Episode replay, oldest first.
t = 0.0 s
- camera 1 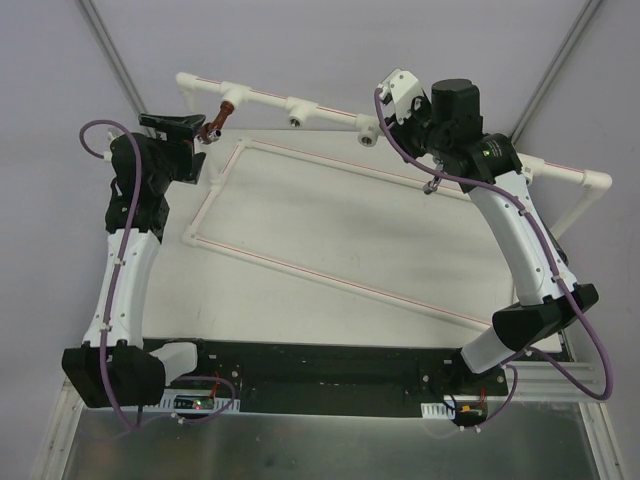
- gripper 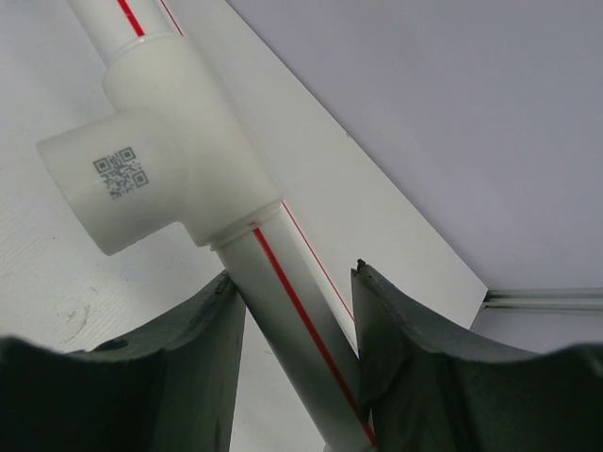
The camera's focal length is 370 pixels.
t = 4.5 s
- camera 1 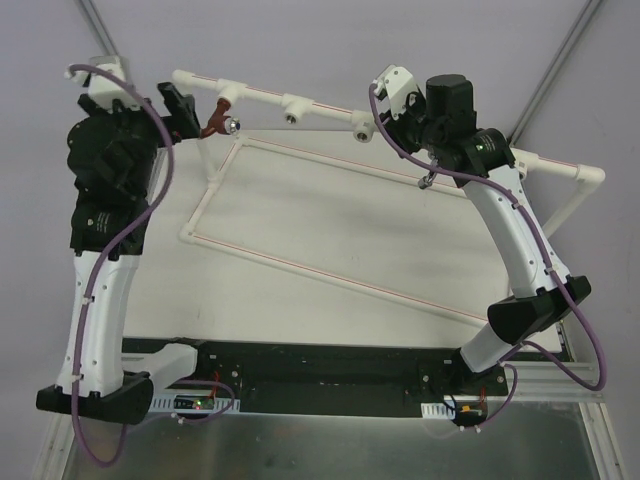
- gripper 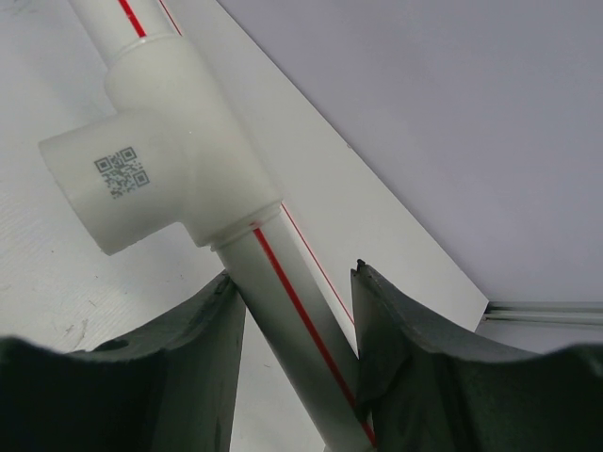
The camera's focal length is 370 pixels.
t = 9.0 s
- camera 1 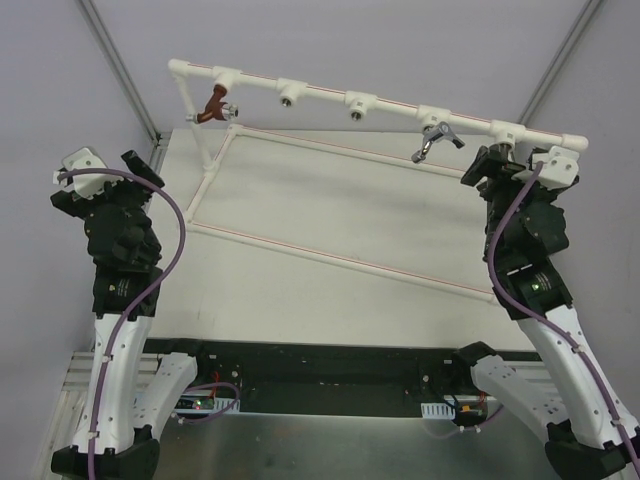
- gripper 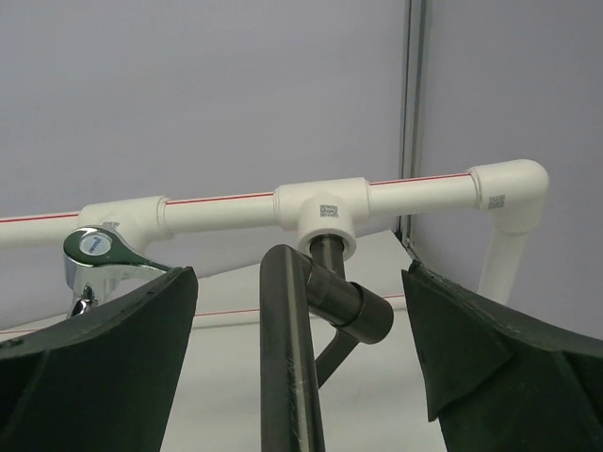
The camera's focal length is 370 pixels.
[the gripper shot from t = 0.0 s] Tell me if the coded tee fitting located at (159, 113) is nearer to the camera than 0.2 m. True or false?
True.
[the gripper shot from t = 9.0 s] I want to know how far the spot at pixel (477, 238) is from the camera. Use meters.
0.572 m.
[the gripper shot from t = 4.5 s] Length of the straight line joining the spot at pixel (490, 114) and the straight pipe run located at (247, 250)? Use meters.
0.429 m.
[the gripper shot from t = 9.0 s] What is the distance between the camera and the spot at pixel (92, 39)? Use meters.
0.480 m.
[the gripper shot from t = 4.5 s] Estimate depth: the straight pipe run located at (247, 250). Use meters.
0.117 m.
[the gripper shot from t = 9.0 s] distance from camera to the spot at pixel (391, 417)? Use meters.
0.498 m.
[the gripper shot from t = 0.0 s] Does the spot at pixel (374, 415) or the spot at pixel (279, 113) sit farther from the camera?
The spot at pixel (279, 113).
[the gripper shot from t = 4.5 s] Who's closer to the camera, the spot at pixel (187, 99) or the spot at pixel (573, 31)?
The spot at pixel (187, 99).
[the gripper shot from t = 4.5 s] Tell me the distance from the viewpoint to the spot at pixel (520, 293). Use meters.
0.641 m.
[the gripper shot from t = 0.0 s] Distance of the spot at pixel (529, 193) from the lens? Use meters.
0.502 m.
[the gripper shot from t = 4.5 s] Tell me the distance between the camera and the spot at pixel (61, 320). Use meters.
0.409 m.
